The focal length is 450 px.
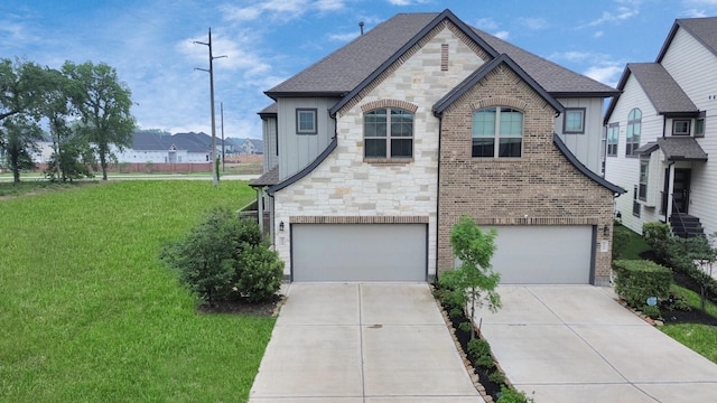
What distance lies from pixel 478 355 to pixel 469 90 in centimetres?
742

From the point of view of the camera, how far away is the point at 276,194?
13359 mm

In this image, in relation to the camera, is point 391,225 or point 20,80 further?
point 20,80

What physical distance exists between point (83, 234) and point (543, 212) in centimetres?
1794

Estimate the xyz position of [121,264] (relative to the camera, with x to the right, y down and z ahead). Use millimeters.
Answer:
(-7751, 2071, 14688)

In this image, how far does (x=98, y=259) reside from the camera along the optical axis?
15.3 m

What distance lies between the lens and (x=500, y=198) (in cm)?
1323

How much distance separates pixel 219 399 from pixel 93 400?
6.41ft

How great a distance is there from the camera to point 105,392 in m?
7.30

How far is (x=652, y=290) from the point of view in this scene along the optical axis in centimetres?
1132

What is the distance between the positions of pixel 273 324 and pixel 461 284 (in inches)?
174

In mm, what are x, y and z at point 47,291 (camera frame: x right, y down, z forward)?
(-8444, 2450, 12195)

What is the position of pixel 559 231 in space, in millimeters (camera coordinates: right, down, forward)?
(6036, 891, 13477)

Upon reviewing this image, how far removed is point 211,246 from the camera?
1106 cm

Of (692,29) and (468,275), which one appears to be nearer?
(468,275)

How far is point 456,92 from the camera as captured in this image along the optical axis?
12.7 metres

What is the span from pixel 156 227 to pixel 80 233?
2.95 metres

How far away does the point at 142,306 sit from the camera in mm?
11227

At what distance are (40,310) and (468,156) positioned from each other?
38.7 ft

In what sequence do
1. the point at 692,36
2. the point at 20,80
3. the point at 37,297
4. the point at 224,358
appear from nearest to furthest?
the point at 224,358 → the point at 37,297 → the point at 692,36 → the point at 20,80

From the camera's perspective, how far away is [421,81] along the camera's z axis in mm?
13211

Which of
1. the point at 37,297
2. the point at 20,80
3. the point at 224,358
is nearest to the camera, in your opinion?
the point at 224,358

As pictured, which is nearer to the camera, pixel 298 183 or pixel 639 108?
pixel 298 183
